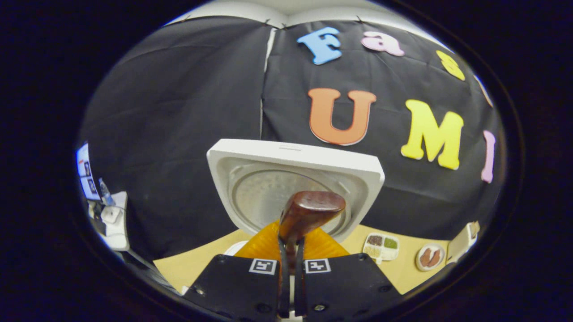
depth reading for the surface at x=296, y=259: 7.3 centimetres
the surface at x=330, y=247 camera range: 8.5 centimetres
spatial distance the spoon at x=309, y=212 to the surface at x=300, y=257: 4.0 centimetres
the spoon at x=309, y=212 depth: 6.9 centimetres
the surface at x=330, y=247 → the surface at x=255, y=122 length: 80.5 centimetres
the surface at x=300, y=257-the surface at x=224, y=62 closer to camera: the surface at x=300, y=257
